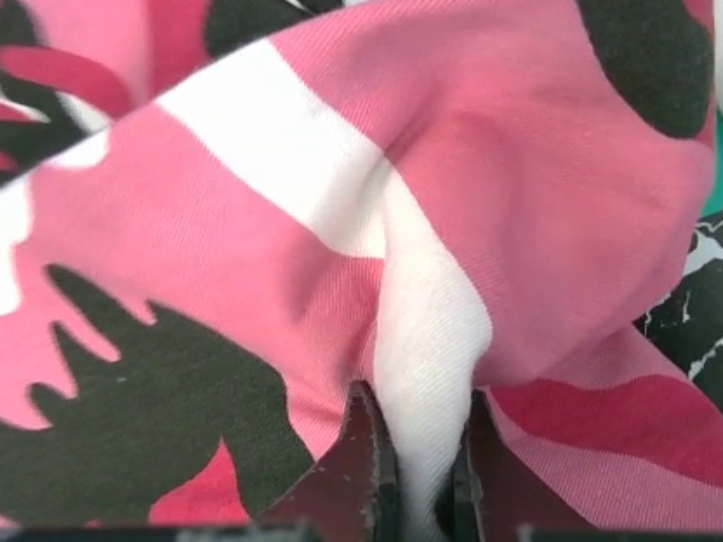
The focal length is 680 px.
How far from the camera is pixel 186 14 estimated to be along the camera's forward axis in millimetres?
138

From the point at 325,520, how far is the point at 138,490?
0.342 ft

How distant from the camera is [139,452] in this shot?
0.16 meters

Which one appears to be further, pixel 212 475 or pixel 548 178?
pixel 212 475

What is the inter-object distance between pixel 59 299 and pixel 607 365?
0.13m

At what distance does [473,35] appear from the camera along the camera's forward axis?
0.368ft

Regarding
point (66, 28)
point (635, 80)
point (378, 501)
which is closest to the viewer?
point (378, 501)

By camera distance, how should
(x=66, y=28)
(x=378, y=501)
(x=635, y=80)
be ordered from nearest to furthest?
(x=378, y=501), (x=635, y=80), (x=66, y=28)

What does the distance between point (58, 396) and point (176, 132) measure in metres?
0.08

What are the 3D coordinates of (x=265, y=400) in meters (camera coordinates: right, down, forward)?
(-0.022, 0.029, 0.156)

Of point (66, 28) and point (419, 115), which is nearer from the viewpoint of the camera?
point (419, 115)

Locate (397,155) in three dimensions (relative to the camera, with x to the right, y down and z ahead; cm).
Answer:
(0.6, -2.0, 11.9)

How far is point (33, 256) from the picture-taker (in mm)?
150

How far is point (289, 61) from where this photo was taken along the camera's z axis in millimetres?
114

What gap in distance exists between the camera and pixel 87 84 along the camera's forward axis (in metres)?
0.15

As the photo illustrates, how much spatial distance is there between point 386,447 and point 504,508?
0.03 metres

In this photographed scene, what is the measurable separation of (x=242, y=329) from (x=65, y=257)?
0.138 ft

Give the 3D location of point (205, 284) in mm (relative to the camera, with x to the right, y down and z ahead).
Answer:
(-29, 3, 132)

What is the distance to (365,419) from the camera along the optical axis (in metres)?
0.12

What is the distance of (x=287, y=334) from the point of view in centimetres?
13.0

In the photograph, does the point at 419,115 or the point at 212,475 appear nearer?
the point at 419,115

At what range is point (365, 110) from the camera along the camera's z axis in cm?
11.6
